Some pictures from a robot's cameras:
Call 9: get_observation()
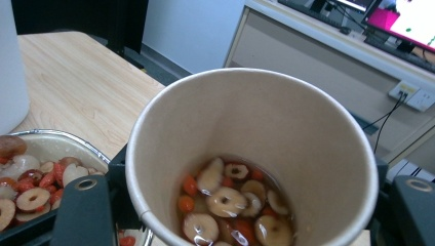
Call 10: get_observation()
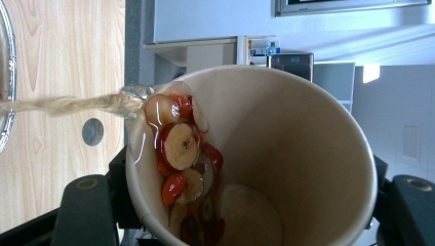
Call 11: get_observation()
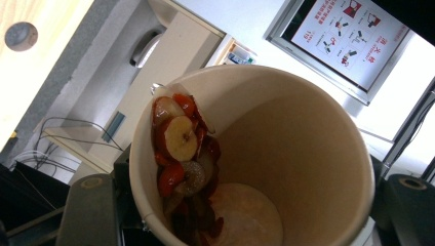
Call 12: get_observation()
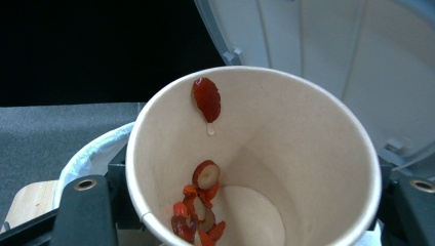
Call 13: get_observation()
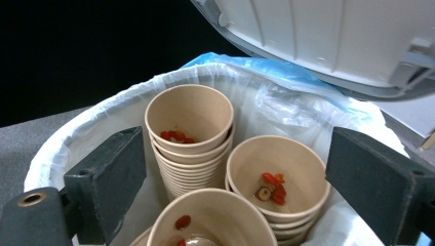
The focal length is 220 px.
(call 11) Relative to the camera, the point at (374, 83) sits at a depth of 1390 millimetres.
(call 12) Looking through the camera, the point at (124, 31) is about 979 millimetres away.
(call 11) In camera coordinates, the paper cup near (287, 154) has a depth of 121 millimetres.
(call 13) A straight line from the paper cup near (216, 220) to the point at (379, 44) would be 151 millimetres long.
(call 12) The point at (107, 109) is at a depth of 1546 millimetres.
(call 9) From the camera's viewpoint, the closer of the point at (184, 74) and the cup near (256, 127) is the cup near (256, 127).
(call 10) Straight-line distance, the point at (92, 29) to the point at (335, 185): 440 millimetres.
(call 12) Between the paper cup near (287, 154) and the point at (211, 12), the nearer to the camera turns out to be the paper cup near (287, 154).
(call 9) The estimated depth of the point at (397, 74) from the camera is 1081 millimetres.
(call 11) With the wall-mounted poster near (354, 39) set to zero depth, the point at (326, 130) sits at -1292 millimetres.
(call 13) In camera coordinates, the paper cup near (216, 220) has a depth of 163 millimetres.
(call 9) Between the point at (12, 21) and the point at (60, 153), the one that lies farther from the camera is the point at (12, 21).
